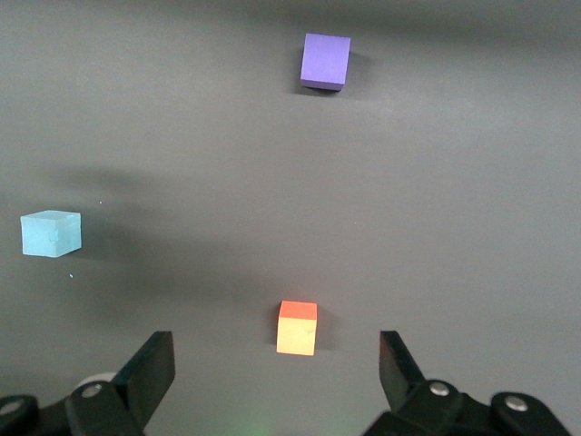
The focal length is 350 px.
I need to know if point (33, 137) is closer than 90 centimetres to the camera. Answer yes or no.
Yes.

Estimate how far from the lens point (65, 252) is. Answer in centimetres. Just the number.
58.0

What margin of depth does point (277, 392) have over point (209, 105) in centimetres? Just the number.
9.4

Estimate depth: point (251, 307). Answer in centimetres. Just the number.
61.7

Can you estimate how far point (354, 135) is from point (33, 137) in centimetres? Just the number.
53.1

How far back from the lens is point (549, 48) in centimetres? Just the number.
51.1

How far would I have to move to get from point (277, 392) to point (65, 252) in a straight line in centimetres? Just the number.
44.5

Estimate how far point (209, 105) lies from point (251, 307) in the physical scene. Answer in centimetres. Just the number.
34.6

